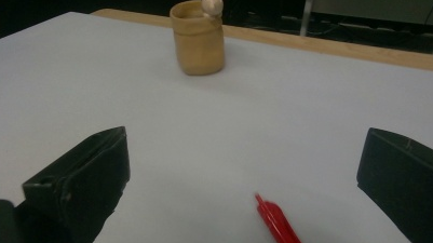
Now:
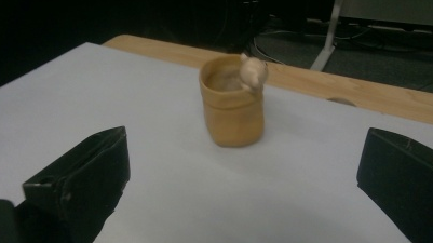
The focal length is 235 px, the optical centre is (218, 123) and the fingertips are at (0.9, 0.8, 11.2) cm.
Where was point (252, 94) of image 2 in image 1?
[211, 21]
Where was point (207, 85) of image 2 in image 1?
[176, 16]
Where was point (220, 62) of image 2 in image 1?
[189, 7]
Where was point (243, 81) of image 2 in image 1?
[204, 10]
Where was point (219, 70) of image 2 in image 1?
[189, 14]
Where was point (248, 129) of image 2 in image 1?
[211, 57]
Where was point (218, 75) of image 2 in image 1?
[188, 16]
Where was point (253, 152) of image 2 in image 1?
[216, 78]
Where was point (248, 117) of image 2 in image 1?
[210, 44]
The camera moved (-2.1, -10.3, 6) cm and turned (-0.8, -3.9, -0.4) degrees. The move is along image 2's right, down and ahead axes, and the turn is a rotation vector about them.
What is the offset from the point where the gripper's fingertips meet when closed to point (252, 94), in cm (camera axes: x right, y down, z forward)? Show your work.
Match in image 1: (211, 21)
Lens distortion: small
Corrected for the turn = (211, 21) rotated by (0.8, 3.9, 0.4) degrees = (228, 17)
Parallax in y = 17 - 94 = -77 px
Pixels from centre = 17 - 123 = -106 px
Depth = (focal length × move down - pixels from centre × move ahead) / parallax = (235 × (-10.3) - (-106) × 6) / (-77) = (-2420.5 - (-636)) / (-77) = -1784.5 / (-77) = 23.2 cm
Right of the camera = (x - centre x) × depth / focal length = (252 - 218) × 23.2 / 235 = 3.4 cm
Down from the camera = (y - centre y) × depth / focal length = (94 - 123) × 23.2 / 235 = -2.9 cm
Offset = (right, down, depth) - fingertips = (3.4, -2.9, 23.2) - (0.9, 0.8, 11.2) = (2.5, -3.7, 12.0) cm
If I closed now, would that point be between the fingertips? no
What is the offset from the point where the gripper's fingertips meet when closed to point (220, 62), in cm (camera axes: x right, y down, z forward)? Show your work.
Match in image 1: (189, 7)
Lens distortion: small
Corrected for the turn = (189, 7) rotated by (0.8, 3.9, 0.4) degrees = (206, 3)
Parallax in y = 3 - 62 = -59 px
Pixels from centre = 3 - 123 = -120 px
Depth = (focal length × move down - pixels from centre × move ahead) / parallax = (235 × (-10.3) - (-120) × 6) / (-59) = (-2420.5 - (-720)) / (-59) = -1700.5 / (-59) = 28.8 cm
Right of the camera = (x - centre x) × depth / focal length = (220 - 218) × 28.8 / 235 = 0.2 cm
Down from the camera = (y - centre y) × depth / focal length = (62 - 123) × 28.8 / 235 = -7.5 cm
Offset = (right, down, depth) - fingertips = (0.2, -7.5, 28.8) - (0.9, 0.8, 11.2) = (-0.7, -8.3, 17.6) cm
If I closed now, would that point be between the fingertips? no
